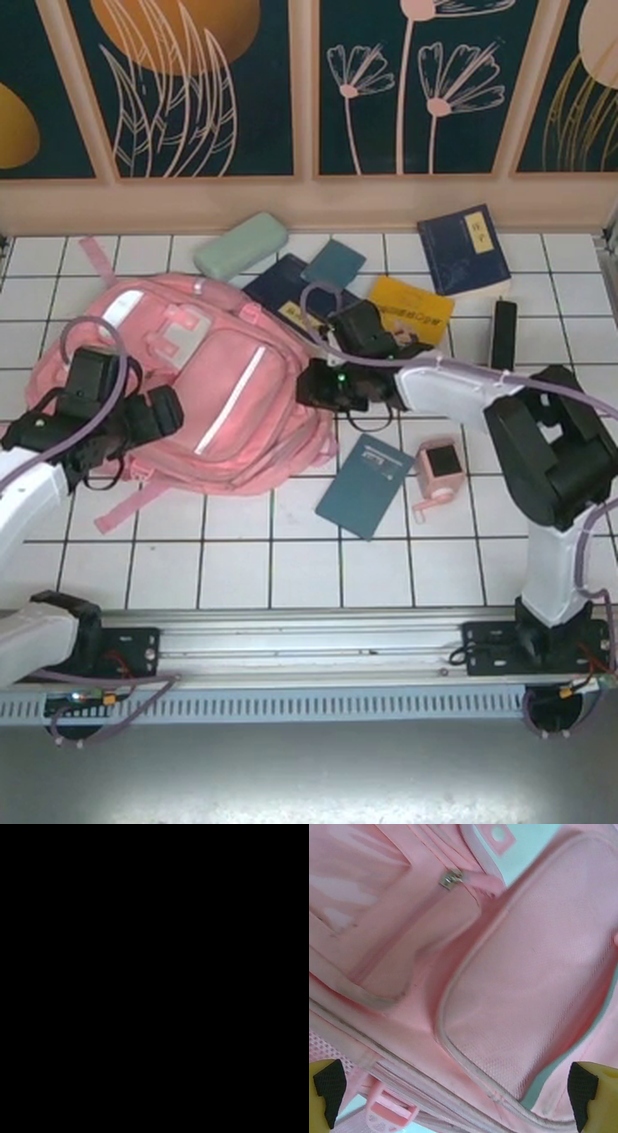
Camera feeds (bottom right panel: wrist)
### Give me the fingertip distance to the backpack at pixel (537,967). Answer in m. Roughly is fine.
Roughly 0.12 meters.

